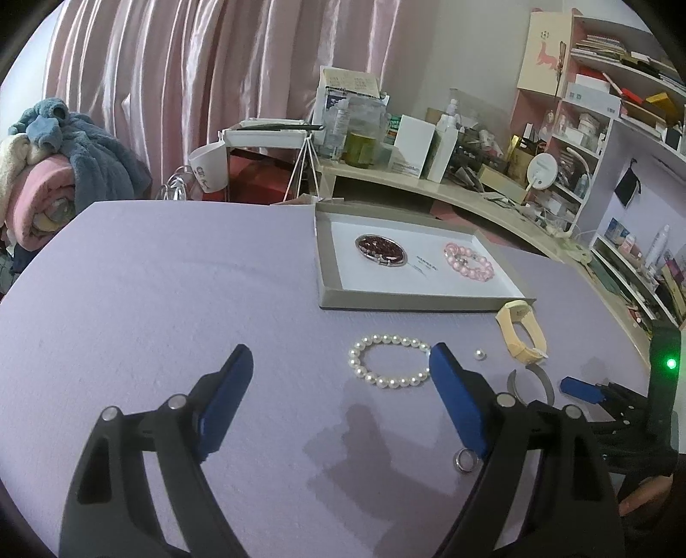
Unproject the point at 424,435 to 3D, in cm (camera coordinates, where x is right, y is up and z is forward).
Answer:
(6.2, -11.6, 16.6)

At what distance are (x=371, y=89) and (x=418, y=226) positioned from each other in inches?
23.61

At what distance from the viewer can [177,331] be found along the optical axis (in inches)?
7.63

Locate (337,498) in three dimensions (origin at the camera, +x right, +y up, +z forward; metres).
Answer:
(-0.003, -0.136, 0.124)

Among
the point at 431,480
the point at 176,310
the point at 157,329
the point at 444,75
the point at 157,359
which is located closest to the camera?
the point at 431,480

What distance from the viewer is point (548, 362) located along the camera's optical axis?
0.795 feet

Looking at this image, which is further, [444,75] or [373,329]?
[444,75]

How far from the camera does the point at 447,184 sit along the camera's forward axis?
0.818 meters

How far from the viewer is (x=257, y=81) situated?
28.23 inches

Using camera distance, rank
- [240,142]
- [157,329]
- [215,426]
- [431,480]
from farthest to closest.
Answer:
[240,142] → [157,329] → [431,480] → [215,426]

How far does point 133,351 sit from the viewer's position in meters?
0.165

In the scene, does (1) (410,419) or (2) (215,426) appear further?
(1) (410,419)

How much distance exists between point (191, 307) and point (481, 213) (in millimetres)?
768

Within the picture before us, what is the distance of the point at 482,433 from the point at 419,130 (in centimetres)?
81.6

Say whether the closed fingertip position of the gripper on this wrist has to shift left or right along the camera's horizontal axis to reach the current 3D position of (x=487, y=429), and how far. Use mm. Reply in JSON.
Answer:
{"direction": "right", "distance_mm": 45}

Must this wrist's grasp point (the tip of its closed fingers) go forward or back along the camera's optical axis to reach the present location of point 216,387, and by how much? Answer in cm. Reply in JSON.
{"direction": "back", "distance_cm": 5.3}

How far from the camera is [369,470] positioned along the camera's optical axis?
5.56 inches

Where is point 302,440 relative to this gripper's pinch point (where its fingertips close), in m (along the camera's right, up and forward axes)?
(-0.026, -0.072, 0.021)

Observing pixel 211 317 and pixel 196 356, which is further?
pixel 211 317

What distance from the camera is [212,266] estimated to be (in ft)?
0.871

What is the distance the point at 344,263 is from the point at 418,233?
0.557 feet

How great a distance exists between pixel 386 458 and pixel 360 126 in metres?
0.770

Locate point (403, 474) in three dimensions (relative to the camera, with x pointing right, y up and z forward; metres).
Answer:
(0.042, -0.132, 0.141)

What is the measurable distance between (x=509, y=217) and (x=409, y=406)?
31.76 inches

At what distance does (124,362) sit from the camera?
0.155 metres

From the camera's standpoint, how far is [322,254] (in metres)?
0.318

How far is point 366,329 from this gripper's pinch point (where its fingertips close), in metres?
0.113
